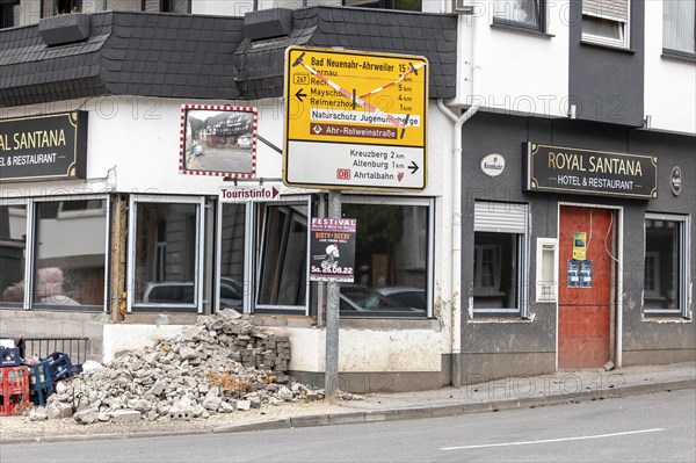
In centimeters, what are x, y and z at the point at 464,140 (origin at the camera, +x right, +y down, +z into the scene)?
(182, -141, 1891)

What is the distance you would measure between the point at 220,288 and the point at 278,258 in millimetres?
1053

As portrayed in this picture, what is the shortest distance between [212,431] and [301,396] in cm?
259

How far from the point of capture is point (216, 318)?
59.4 ft

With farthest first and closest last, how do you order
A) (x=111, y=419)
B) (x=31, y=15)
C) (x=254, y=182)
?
(x=31, y=15), (x=254, y=182), (x=111, y=419)

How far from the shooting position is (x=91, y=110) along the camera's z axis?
18969 mm

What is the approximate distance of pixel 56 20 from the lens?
62.3 feet

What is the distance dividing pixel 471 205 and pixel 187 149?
4.50 metres

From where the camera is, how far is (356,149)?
56.2ft

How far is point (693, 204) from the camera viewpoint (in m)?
22.1

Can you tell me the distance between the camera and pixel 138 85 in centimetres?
1844

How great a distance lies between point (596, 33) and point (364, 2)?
4.02 metres

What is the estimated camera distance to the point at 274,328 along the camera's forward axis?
18297 mm

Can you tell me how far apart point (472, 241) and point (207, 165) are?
4340 millimetres

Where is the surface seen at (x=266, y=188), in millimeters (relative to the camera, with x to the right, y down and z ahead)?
(-1183, -621, 17516)

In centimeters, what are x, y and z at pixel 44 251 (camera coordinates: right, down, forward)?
(-501, 33, 1998)

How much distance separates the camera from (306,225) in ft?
60.5

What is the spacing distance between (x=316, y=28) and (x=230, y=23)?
162cm

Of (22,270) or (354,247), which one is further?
(22,270)

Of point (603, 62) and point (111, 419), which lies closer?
point (111, 419)

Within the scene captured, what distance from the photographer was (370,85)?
17.3 metres

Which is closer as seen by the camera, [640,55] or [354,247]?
[354,247]

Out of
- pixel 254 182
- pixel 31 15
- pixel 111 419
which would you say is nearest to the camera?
pixel 111 419
